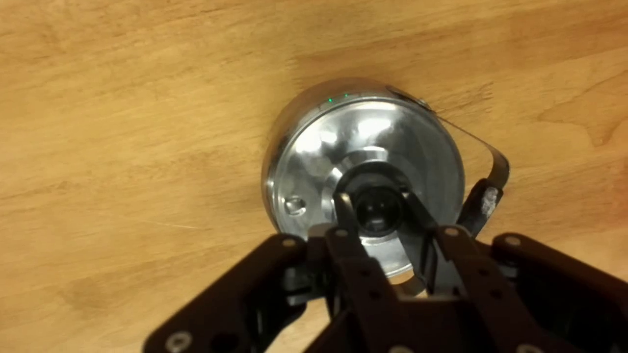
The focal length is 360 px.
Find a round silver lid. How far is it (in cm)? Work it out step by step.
Position in the image: (367, 126)
Endpoints: (264, 164), (456, 146)
Span in the image = √((456 − 264)² + (164 − 146)²) = 193 px
True span ≈ 9.7 cm
Depth = focal length × true span ÷ span in the image = 360 × 9.7 ÷ 193 = 18.1 cm
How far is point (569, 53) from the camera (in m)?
0.24
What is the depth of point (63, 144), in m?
0.24
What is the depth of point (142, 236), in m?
0.27
